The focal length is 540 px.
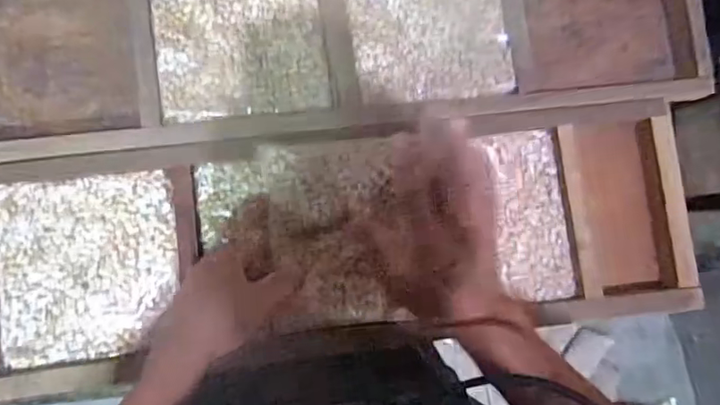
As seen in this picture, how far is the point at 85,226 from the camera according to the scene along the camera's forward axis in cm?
50.2

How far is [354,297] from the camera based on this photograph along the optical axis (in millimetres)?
506

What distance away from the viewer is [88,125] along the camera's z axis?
525mm

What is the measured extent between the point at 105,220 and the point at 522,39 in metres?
0.469

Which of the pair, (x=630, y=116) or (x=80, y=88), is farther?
(x=630, y=116)

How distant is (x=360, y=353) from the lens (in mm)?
439

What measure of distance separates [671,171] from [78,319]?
24.31 inches

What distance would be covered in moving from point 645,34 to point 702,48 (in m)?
0.057

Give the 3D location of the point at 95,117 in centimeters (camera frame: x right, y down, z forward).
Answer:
(-27.1, -8.7, 52.7)

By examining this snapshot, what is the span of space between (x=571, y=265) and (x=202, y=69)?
429 mm

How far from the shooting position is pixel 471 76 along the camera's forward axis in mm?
577

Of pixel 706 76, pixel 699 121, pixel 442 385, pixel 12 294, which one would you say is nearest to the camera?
pixel 442 385

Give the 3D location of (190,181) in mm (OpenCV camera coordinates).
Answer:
(-169, -21, 522)

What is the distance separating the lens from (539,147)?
58.3 centimetres

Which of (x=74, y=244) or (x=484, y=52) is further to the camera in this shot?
(x=484, y=52)

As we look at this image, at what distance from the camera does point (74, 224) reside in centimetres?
50.1

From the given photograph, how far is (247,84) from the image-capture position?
539 millimetres

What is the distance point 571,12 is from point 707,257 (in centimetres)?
112.9

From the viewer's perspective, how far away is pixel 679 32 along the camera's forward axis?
62.7 cm

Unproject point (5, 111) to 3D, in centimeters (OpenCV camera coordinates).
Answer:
(-36.6, -9.4, 52.5)

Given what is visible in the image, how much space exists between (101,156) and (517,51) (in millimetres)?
443

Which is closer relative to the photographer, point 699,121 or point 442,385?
point 442,385

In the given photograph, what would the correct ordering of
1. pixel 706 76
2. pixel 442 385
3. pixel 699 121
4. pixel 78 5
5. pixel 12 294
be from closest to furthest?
pixel 442 385, pixel 12 294, pixel 78 5, pixel 706 76, pixel 699 121
